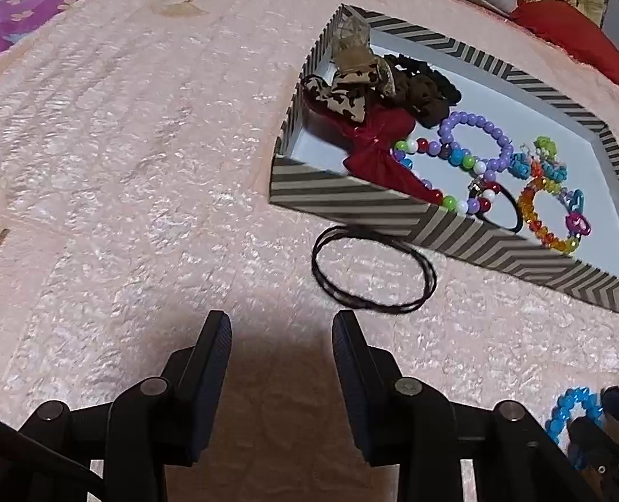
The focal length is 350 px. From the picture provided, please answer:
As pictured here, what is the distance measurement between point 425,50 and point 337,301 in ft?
0.878

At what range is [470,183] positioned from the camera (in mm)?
223

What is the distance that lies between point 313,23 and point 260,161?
0.215m

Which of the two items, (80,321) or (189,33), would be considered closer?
(80,321)

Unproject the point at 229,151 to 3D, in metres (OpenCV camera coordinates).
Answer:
(-0.048, -0.060, 0.203)

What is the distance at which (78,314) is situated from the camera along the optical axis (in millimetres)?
140

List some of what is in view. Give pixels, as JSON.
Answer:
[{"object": "black hair tie", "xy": [369, 267]}]

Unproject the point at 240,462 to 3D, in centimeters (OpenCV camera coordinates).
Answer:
(-2.6, 8.8, 12.5)

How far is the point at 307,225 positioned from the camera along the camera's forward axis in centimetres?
18.7

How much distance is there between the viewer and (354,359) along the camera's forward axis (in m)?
0.094

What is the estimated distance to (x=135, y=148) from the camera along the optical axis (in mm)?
193

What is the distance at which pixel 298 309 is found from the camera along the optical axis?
0.535 feet

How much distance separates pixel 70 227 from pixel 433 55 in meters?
0.336

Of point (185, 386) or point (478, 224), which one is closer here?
point (185, 386)

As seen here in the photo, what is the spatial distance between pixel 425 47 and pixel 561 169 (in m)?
0.171

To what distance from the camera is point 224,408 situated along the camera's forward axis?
0.135 meters

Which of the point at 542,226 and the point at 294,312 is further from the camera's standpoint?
the point at 542,226

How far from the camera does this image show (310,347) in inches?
6.10
